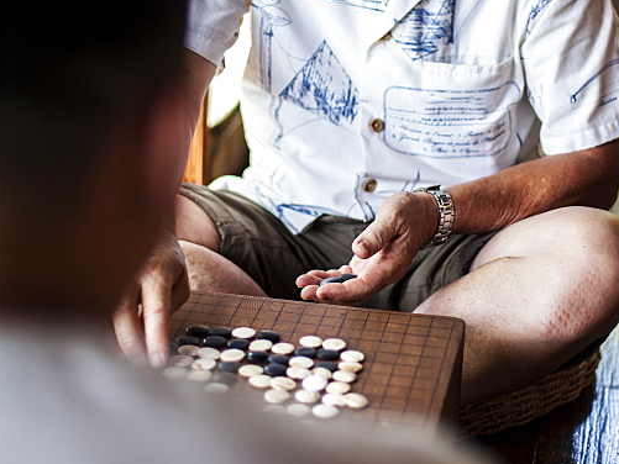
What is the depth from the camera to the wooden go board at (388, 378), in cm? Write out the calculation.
Edge pixels: (171, 334), (461, 373)
Actual size across the line of sight ≈ 30.0 cm
Apparent size = √((461 - 171)² + (373 - 334)²) = 293 px
Focal length ≈ 1310 px
Depth = focal length · actual size / apparent size = 1310 · 30.0 / 293 = 134.1 cm
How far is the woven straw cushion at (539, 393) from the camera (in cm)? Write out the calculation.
Edge pixels: (460, 424), (598, 364)
Actual size across the line of sight ≈ 22.2 cm
Apparent size = √((598 - 460)² + (424 - 364)²) = 150 px
Depth = focal length · actual size / apparent size = 1310 · 22.2 / 150 = 193.9 cm
